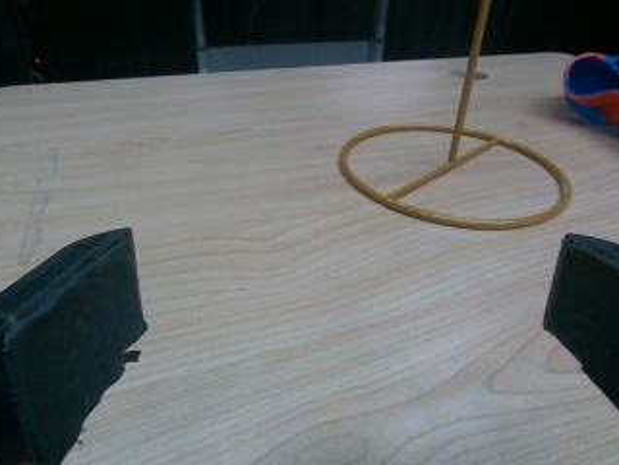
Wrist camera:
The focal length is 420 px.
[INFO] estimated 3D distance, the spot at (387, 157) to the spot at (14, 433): 29.4 cm
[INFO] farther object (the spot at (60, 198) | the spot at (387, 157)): the spot at (387, 157)
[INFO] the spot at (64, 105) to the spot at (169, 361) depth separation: 23.7 cm
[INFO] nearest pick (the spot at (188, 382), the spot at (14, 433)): the spot at (14, 433)
